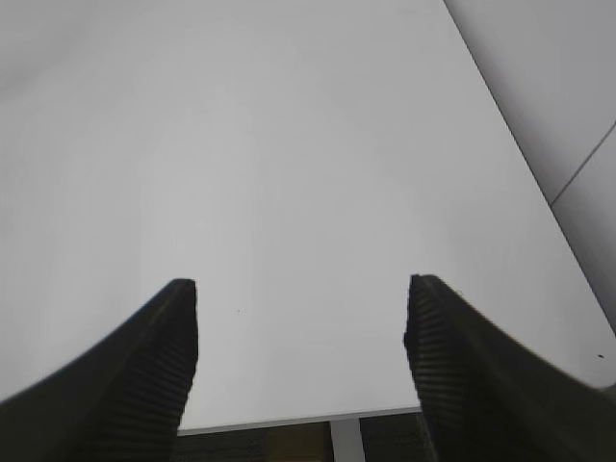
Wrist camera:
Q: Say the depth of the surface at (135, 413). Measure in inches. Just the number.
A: 3.1
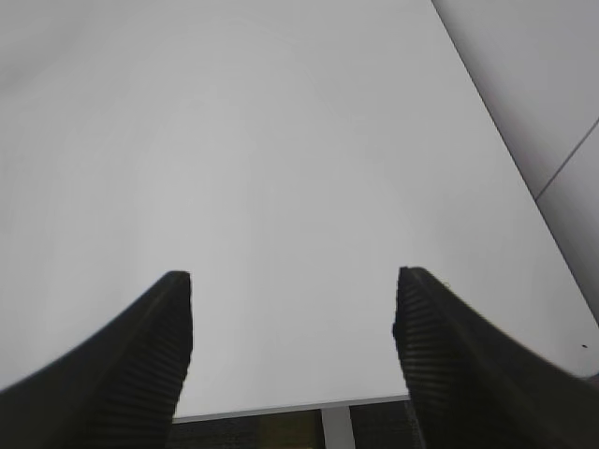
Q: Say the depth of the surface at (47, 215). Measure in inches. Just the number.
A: 16.6
